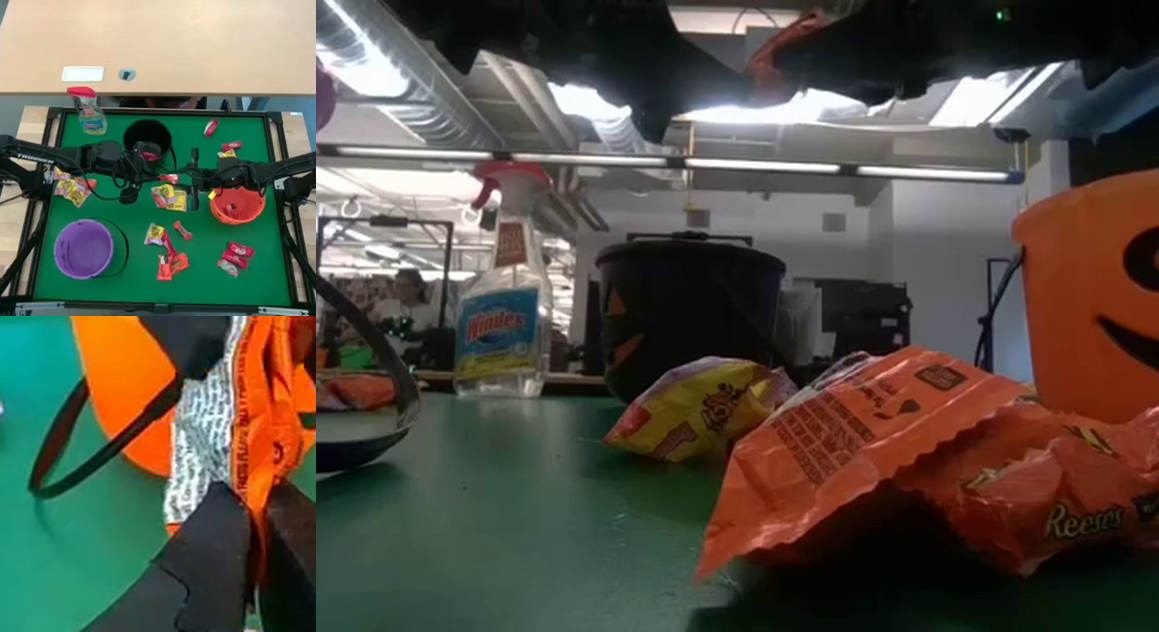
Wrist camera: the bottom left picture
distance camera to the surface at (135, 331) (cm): 29.9
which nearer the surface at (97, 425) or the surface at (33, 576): surface at (33, 576)
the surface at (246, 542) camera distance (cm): 8.4
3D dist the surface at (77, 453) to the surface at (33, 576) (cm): 9.4
